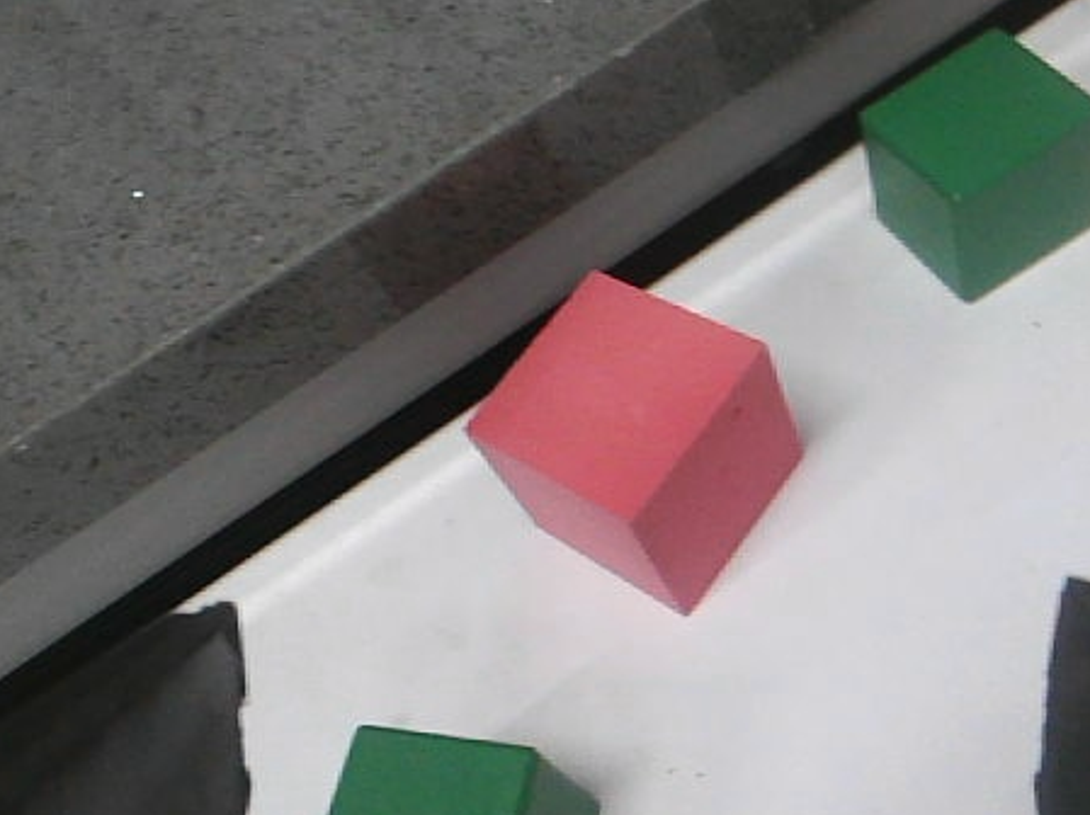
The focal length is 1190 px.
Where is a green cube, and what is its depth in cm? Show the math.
Pixel: (981, 146)
Opposite edges: (888, 226), (1086, 94)
Apparent span = √((1086 - 888)² + (226 - 94)²) = 238 px
Actual span ≈ 6.9 cm
Distance from the camera = focal length · actual span / apparent span = 1190 · 6.9 / 238 = 34.5 cm
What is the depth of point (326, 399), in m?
0.370
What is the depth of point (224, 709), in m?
0.099
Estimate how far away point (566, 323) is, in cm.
32.6
